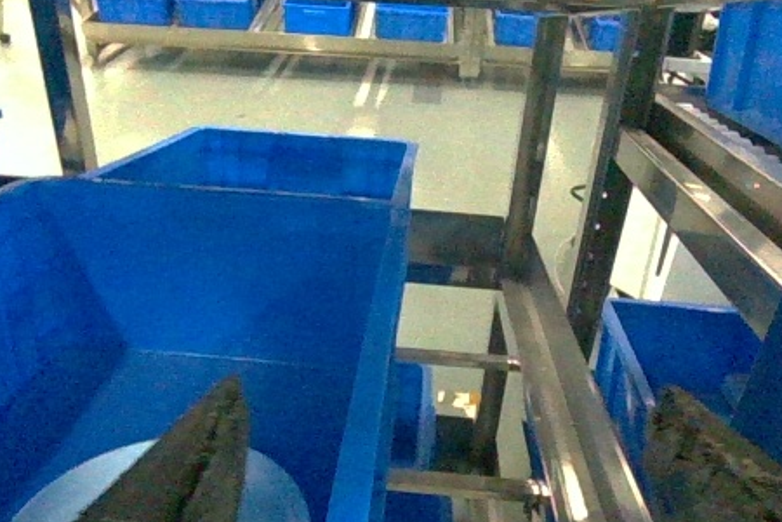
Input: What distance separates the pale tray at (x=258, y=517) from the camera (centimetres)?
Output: 45.2 centimetres, roughly.
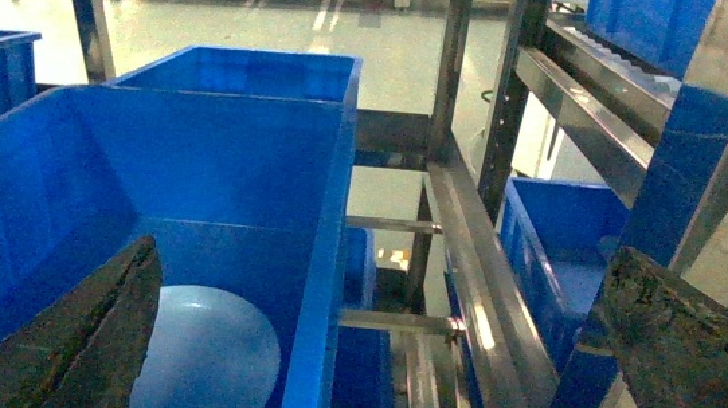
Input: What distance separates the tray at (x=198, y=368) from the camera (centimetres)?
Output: 43.7 centimetres, roughly.
